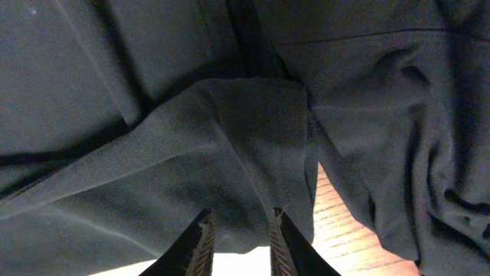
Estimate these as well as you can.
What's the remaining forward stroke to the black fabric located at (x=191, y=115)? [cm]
Approximately 4.5 centimetres.

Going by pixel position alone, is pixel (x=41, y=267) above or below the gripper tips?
Below.

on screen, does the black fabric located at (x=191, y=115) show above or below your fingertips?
Above.

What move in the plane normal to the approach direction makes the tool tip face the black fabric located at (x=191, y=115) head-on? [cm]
Left 2.5 centimetres, up 3.0 centimetres.

